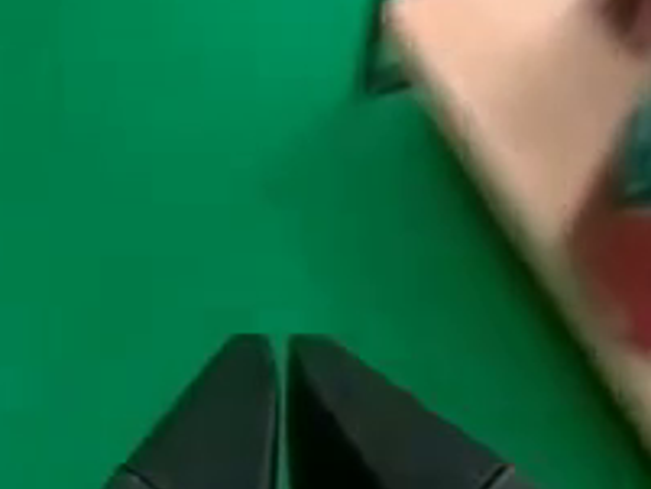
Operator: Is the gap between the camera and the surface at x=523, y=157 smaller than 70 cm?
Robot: Yes.
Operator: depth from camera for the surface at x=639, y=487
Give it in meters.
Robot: 0.338 m.
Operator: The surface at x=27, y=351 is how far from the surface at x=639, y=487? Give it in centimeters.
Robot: 19.7 cm.
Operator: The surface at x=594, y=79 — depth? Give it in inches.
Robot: 14.4 in.
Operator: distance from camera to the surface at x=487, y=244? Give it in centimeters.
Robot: 38.2 cm.
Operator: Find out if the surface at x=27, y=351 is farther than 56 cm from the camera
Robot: No.
